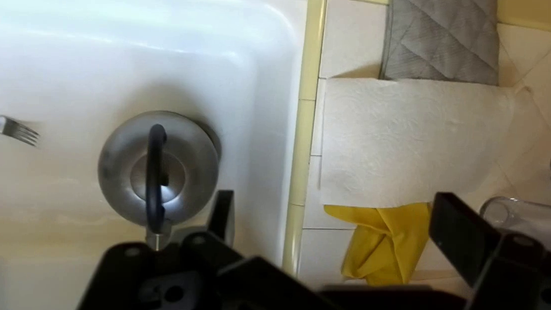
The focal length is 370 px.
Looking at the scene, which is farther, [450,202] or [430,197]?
[430,197]

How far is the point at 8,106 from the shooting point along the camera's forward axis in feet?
1.841

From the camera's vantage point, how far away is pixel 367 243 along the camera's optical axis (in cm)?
55.1

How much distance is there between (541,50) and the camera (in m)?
0.586

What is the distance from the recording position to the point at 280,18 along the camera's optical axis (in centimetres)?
51.3

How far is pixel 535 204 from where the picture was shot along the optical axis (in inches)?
21.52

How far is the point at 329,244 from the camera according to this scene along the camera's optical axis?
1.781 ft

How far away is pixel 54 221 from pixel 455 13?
68.3 cm

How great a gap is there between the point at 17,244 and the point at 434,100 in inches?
26.65

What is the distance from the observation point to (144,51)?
23.63 inches

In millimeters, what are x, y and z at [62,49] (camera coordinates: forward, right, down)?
(570, -334, -165)

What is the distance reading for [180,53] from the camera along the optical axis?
614mm

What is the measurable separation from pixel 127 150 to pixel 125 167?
0.084 ft

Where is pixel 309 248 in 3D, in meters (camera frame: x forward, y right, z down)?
(0.538, 0.049, 0.137)

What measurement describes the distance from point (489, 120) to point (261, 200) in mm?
357

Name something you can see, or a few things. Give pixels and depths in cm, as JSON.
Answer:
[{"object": "cloth", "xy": [387, 245], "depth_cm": 54.8}, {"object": "napkin", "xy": [415, 144], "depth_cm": 51.1}, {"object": "tabletop", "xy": [352, 39], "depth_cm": 51.1}]
